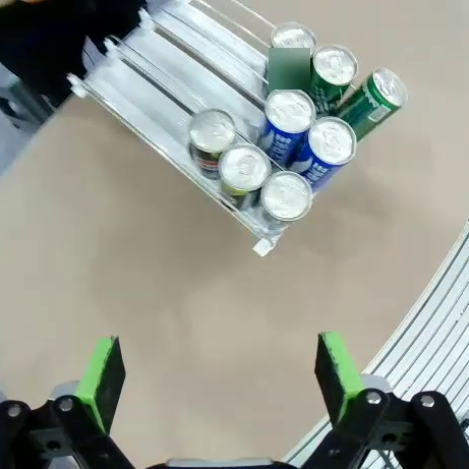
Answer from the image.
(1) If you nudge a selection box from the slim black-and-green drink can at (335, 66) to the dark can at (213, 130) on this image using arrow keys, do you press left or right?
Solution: left
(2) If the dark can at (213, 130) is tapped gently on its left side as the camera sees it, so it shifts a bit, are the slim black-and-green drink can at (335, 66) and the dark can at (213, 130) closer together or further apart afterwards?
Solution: closer together
